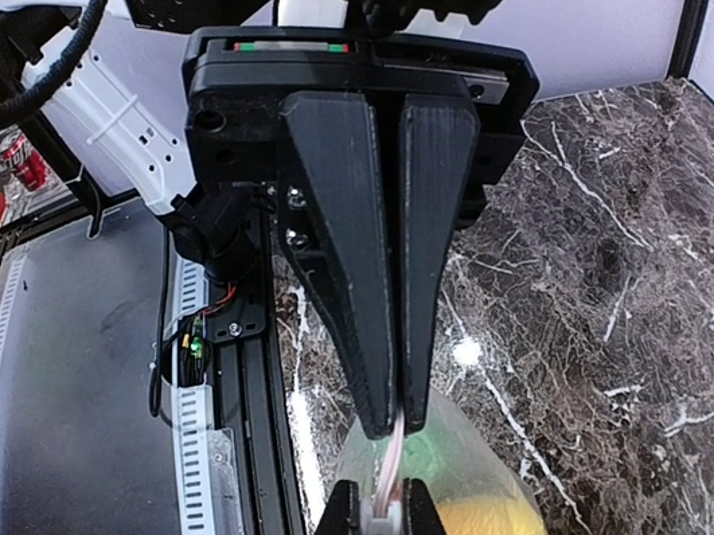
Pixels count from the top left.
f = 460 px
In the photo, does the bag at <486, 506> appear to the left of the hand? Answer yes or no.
no
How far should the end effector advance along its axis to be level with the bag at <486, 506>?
6.4 centimetres
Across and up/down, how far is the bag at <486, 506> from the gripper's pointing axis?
5.0 centimetres to the right; 9.8 centimetres down
